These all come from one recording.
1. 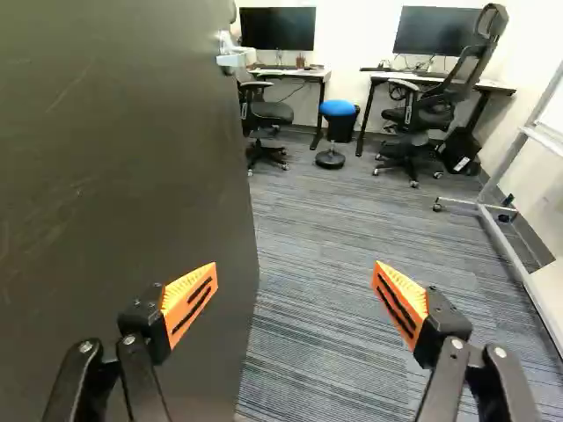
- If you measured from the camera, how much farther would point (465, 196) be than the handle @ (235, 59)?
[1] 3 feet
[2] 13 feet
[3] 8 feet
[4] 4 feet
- [4] 4 feet
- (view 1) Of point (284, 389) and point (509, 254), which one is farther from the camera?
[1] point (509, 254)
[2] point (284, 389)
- [1] point (509, 254)
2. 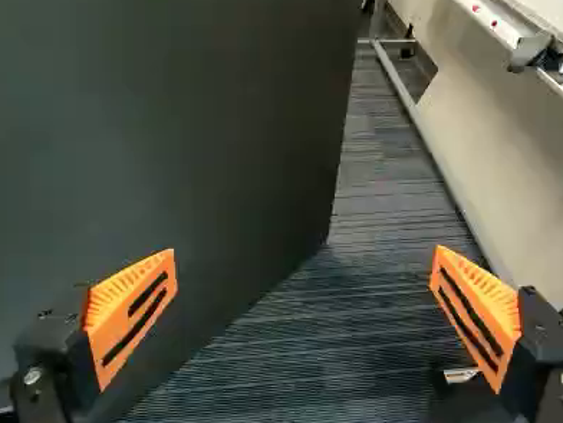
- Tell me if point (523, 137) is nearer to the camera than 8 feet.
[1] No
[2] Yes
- [2] Yes
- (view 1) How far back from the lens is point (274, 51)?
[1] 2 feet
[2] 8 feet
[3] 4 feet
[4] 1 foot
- [2] 8 feet
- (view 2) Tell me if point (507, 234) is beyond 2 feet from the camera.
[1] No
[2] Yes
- [2] Yes
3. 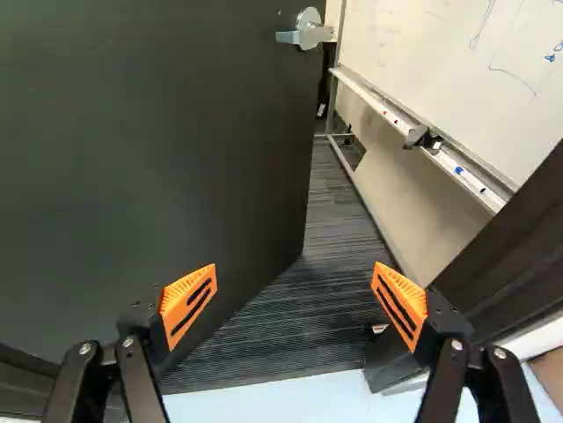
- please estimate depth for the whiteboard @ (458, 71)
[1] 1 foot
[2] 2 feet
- [2] 2 feet
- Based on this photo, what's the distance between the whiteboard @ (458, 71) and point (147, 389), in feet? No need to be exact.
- 3 feet
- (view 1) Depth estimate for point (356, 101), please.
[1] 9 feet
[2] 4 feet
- [1] 9 feet
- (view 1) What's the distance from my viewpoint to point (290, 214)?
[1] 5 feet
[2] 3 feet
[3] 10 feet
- [1] 5 feet
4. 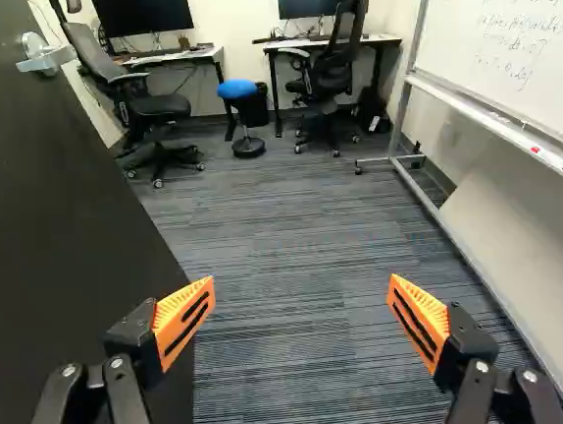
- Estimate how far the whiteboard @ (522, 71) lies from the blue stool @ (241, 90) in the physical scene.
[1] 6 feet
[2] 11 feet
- [1] 6 feet
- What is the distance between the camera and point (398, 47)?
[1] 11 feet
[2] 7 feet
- [2] 7 feet
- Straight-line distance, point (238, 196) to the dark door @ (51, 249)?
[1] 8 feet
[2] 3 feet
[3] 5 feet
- [3] 5 feet
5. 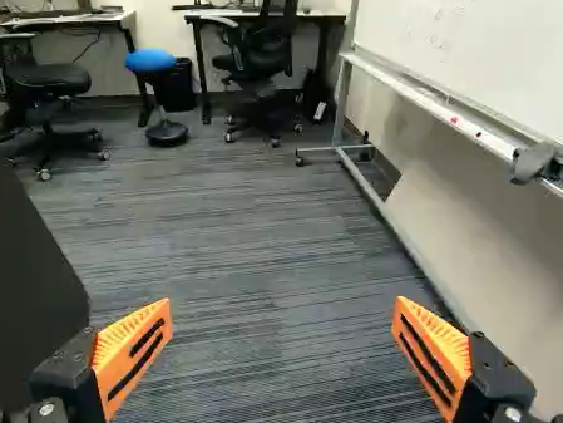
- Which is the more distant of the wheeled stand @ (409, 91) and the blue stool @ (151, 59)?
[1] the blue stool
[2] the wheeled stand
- [1] the blue stool
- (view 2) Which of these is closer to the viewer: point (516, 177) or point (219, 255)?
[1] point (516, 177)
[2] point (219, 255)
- [2] point (219, 255)
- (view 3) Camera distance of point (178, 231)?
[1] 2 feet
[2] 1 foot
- [1] 2 feet
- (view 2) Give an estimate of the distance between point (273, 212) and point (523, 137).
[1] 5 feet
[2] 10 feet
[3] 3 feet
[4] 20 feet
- [3] 3 feet
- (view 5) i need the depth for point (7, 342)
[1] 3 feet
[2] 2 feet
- [2] 2 feet
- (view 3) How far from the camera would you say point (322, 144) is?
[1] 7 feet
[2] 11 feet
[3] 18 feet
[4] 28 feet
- [1] 7 feet
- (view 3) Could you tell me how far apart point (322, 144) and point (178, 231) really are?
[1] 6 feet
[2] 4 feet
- [1] 6 feet
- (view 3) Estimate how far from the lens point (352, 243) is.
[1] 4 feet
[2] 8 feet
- [1] 4 feet
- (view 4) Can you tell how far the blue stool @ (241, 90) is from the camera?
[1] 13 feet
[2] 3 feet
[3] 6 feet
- [3] 6 feet
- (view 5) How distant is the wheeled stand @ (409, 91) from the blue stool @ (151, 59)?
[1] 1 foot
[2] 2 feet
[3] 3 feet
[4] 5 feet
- [4] 5 feet
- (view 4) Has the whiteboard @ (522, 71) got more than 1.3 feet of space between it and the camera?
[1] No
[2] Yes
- [2] Yes
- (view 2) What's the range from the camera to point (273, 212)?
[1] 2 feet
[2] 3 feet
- [2] 3 feet
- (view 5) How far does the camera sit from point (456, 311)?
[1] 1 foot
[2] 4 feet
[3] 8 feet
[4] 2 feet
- [2] 4 feet
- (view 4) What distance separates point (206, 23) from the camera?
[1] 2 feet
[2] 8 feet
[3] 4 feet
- [2] 8 feet
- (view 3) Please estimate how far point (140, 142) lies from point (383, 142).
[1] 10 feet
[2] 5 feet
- [2] 5 feet
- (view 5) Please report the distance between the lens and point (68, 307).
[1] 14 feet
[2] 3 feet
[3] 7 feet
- [2] 3 feet
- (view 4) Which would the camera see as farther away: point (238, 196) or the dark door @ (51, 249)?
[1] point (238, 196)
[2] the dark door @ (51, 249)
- [1] point (238, 196)
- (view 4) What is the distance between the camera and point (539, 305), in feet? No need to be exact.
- 3 feet
